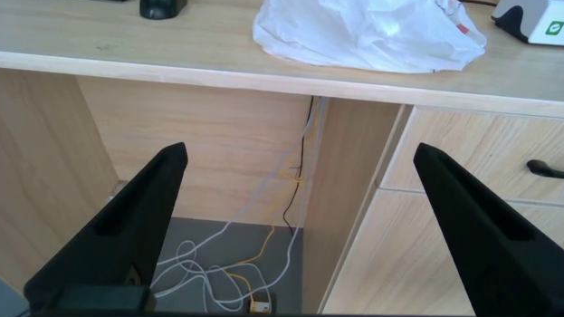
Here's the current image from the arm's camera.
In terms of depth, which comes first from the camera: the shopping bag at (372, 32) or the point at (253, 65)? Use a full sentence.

When the shopping bag at (372, 32) and the point at (253, 65) are compared by distance to the camera, the closer is the shopping bag at (372, 32).

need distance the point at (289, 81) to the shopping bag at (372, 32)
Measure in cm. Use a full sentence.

The distance of the point at (289, 81) from the shopping bag at (372, 32) is about 8.0 cm.

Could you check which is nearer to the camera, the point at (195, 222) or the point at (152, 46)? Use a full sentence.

Of the point at (152, 46) and the point at (195, 222), the one nearer the lens is the point at (152, 46).

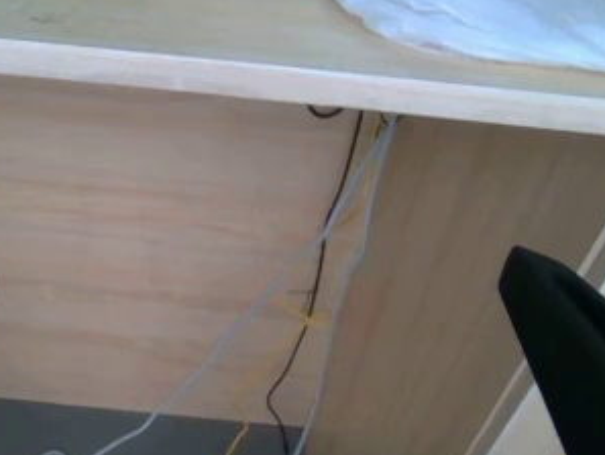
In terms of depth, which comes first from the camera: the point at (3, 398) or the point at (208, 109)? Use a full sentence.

When the point at (3, 398) and the point at (208, 109) are compared by distance to the camera, the closer is the point at (208, 109).

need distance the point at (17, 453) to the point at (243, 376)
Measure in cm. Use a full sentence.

The distance of the point at (17, 453) from the point at (243, 376) is about 38.2 cm.

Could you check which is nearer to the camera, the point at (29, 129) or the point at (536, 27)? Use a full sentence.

Of the point at (536, 27) and the point at (29, 129), the one nearer the lens is the point at (536, 27).

